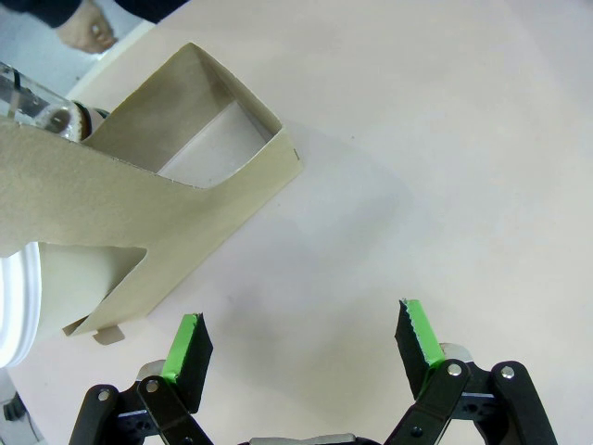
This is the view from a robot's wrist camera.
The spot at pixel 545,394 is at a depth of 20.2 cm.
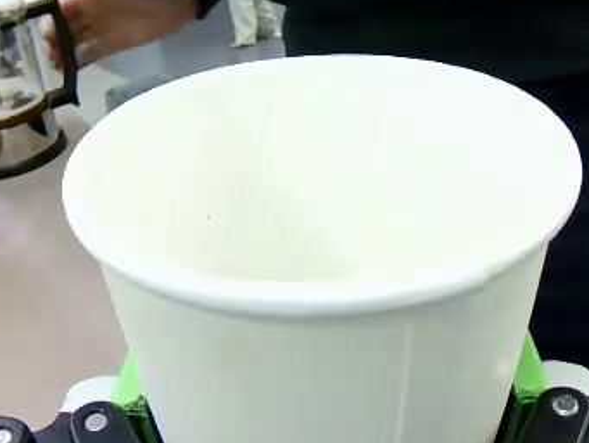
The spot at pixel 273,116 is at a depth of 12.9 cm.
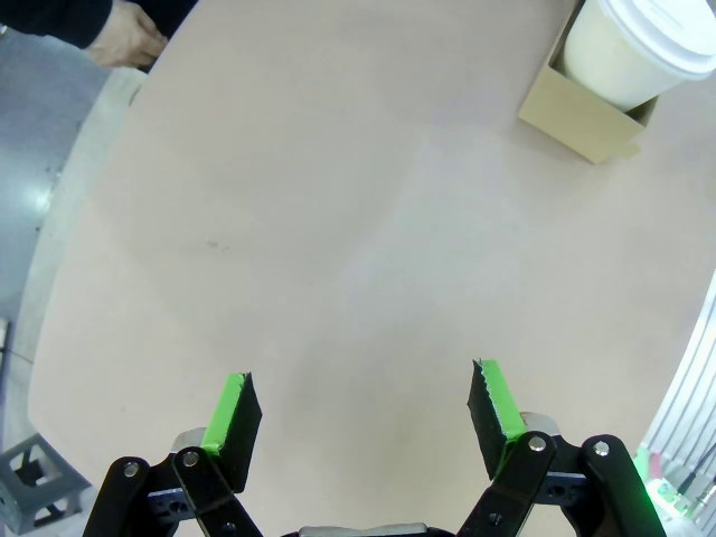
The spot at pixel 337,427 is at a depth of 32.6 cm.
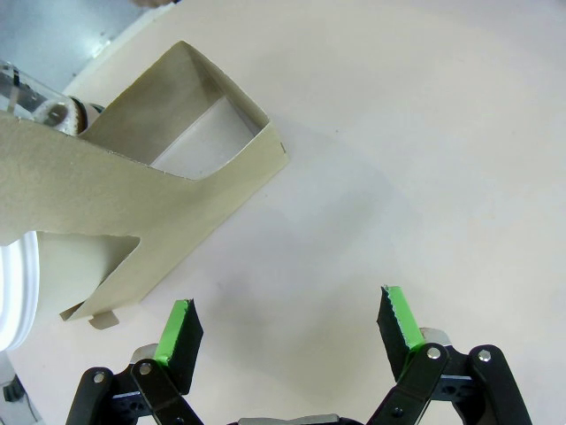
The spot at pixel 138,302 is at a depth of 25.6 cm.
